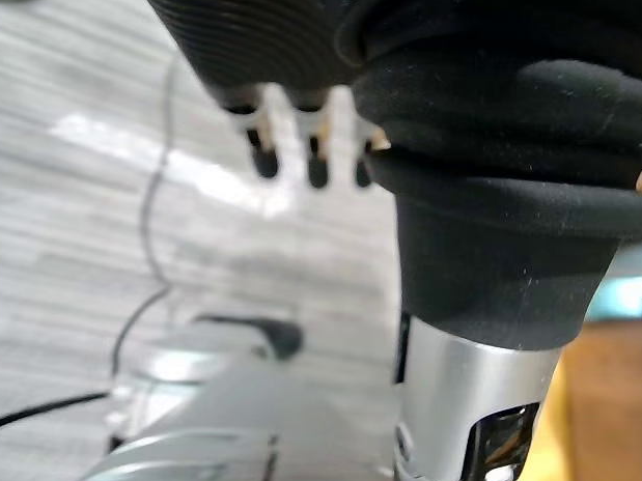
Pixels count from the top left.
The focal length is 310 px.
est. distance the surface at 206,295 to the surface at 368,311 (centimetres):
28.6
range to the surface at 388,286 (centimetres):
60.5
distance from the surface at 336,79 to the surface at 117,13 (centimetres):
72.4
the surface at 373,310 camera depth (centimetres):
58.2
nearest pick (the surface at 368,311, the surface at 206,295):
surface at 206,295
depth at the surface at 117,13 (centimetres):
58.9
